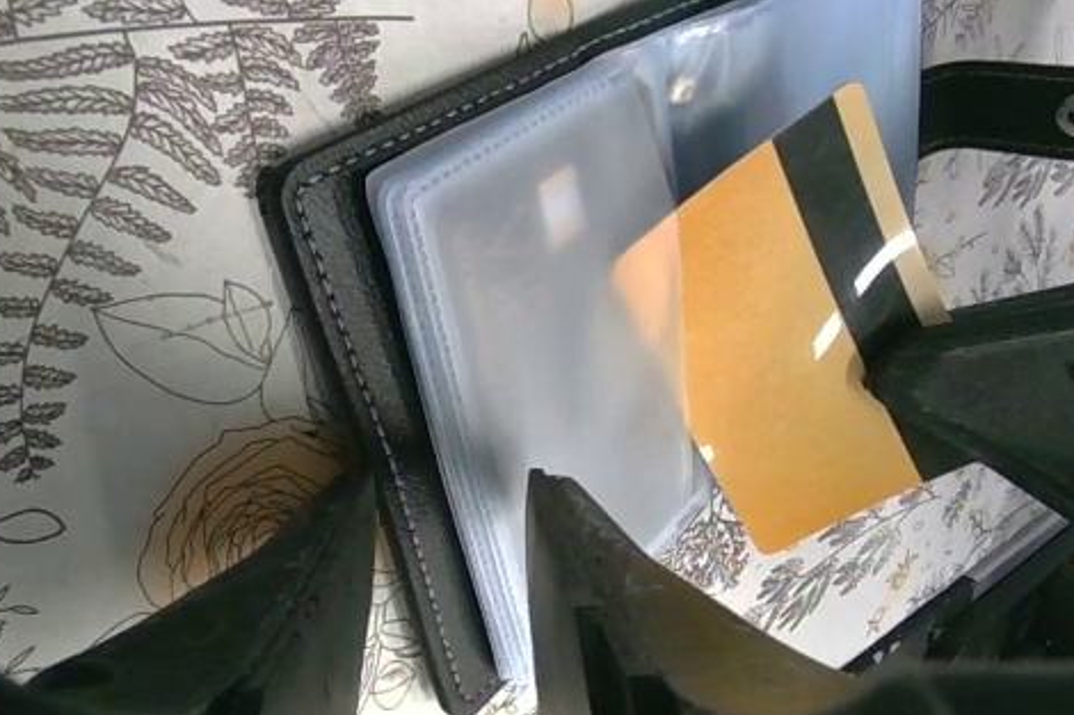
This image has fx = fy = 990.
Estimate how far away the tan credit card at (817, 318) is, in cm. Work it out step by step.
Physical size ≈ 5.2 cm
Endpoints: (682, 388), (924, 264)
Size in pixels = sqrt((924 - 682)^2 + (388 - 264)^2) = 272 px
Depth = focal length * physical size / size in pixels = 990 * 5.2 / 272 = 18.9 cm
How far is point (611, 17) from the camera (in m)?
0.158
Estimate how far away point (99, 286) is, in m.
0.117
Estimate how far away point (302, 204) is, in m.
0.127
